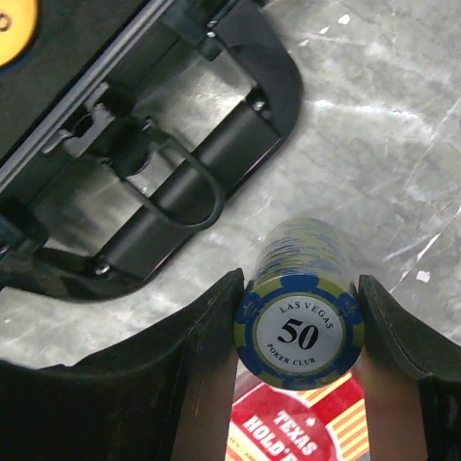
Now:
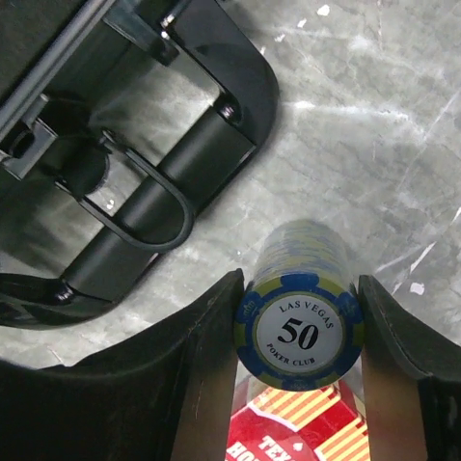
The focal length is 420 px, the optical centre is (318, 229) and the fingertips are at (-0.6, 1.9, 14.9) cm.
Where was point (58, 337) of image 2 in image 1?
[87, 314]
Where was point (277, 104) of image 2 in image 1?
[300, 102]
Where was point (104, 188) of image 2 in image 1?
[141, 173]
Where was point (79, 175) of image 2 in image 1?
[125, 157]
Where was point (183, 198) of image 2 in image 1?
[215, 182]
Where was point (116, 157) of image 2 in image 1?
[155, 145]
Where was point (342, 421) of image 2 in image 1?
[352, 399]
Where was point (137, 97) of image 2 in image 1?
[172, 93]
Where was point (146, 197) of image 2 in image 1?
[180, 181]
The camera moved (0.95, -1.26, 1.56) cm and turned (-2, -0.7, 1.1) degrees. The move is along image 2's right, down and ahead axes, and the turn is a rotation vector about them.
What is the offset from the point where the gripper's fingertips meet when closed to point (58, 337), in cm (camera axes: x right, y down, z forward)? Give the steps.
In image 1: (87, 314)
Lens distortion: small
Without the rotation = (87, 314) rotated by (2, 0.7, -1.1) degrees = (97, 303)
Shift in x = 97 - 58 = 39 px
Pixels from centre = 97 - 318 = -221 px
Depth = (focal length * move right - pixels from centre * move ahead) / shift = (420 * 0.95 - (-221) * 1.56) / 39 = (399 - (-344.76)) / 39 = 743.76 / 39 = 19.1 cm
Right of the camera ≈ -12.0 cm
Down from the camera ≈ 4.9 cm
Offset = (right, down, depth) - fingertips = (-12.0, 4.9, 19.1) - (-0.6, 1.9, 14.9) = (-11.4, 3.0, 4.2) cm
Between the fingers? no
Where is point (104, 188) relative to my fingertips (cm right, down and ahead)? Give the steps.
In image 1: (141, 173)
Lens distortion: small
Without the rotation = (141, 173) rotated by (2, 0.7, -1.1) degrees = (145, 162)
Shift in x = 145 - 104 = 41 px
Pixels from centre = 145 - 318 = -173 px
Depth = (focal length * move right - pixels from centre * move ahead) / shift = (420 * 0.95 - (-173) * 1.56) / 41 = (399 - (-269.88)) / 41 = 668.88 / 41 = 16.3 cm
Right of the camera = (x - centre x) * depth / focal length = (104 - 318) * 16.3 / 420 = -8.3 cm
Down from the camera = (y - centre y) * depth / focal length = (188 - 229) * 16.3 / 420 = -1.6 cm
Offset = (right, down, depth) - fingertips = (-8.3, -1.6, 16.3) - (-0.6, 1.9, 14.9) = (-7.7, -3.5, 1.4) cm
Between the fingers? no
